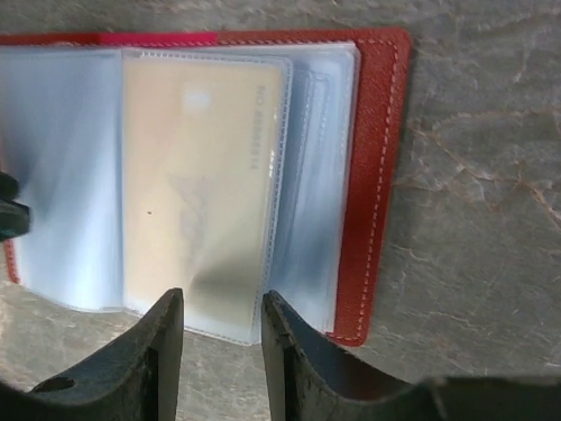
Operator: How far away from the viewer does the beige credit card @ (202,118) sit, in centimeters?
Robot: Somewhere near 14 cm.
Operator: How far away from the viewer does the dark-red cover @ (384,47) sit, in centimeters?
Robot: Somewhere near 13 cm.
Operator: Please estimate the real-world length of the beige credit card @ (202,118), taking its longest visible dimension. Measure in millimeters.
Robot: Roughly 88 mm at its longest.
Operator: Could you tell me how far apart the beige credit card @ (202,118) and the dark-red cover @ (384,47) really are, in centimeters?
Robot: roughly 6 cm
